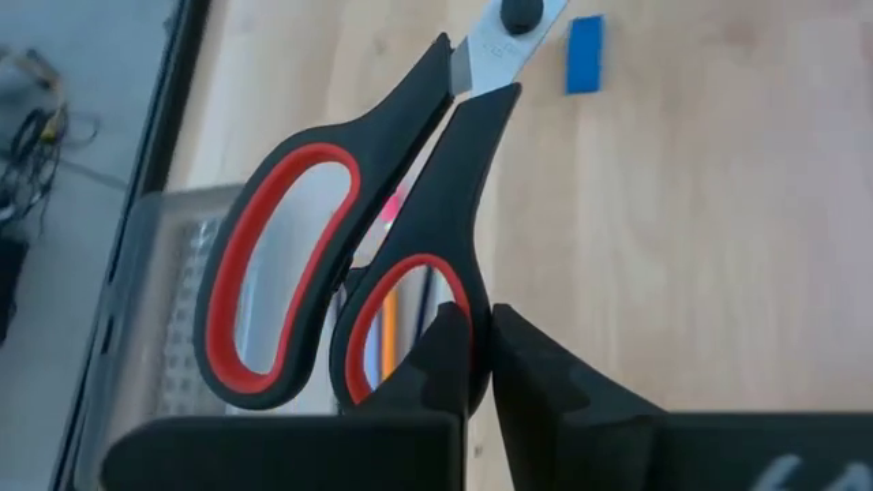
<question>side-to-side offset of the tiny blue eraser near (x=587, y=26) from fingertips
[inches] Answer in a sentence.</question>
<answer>Centering the tool tip on the tiny blue eraser near (x=587, y=26) calls for a sideways translation of 3.2 inches right.</answer>
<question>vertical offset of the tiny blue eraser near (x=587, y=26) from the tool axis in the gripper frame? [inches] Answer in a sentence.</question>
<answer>In gripper coordinates, the vertical correction needed to align with the tiny blue eraser near (x=587, y=26) is 3.7 inches up.</answer>
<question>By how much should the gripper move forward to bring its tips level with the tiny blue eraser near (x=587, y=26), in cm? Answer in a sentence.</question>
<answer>In the gripper's forward direction, the gap from the tips to the tiny blue eraser near (x=587, y=26) measures 21.0 centimetres.</answer>
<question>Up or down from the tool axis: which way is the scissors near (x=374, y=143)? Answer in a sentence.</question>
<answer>In the end effector's frame, the vertical direction toward the scissors near (x=374, y=143) is up.</answer>
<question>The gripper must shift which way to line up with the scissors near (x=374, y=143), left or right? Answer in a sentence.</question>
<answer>From the hand's current position, the scissors near (x=374, y=143) is to the left.</answer>
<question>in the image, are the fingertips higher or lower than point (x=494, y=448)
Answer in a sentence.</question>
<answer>In the image, the fingertips appear higher than point (x=494, y=448).</answer>
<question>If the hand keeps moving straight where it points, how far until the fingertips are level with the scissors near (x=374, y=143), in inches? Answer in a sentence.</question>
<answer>Moving straight along its axis, the tool tip reaches the level of the scissors near (x=374, y=143) after 0.4 inches.</answer>
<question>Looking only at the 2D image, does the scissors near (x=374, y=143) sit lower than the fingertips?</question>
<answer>No.</answer>
